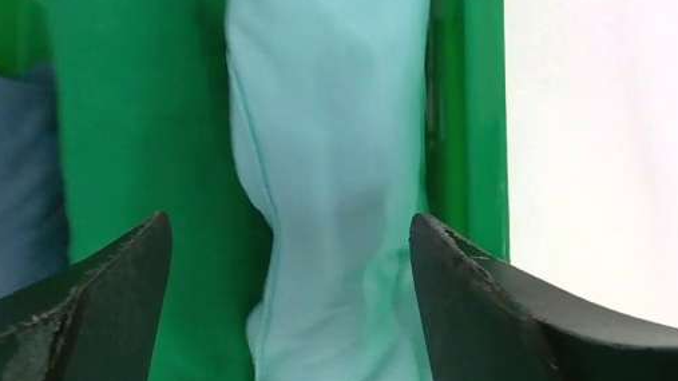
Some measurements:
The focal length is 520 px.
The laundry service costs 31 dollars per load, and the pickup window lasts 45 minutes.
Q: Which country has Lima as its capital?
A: Peru
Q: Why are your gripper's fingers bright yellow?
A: They aren't bright yellow; the gripper fingers in view are dark, close to black.
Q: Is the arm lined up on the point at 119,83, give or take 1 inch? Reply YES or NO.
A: NO
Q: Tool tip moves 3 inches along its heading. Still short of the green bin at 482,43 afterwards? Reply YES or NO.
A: NO
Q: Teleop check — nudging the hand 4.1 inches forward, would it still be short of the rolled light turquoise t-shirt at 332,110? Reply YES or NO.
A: NO
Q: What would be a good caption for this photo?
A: A pale turquoise cloth lies in a green container between two dark gripper fingers.
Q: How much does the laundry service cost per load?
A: 31 dollars
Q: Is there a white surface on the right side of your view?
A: Yes, there is.
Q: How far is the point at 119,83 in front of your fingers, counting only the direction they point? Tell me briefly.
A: Around 2.6 inches forward.
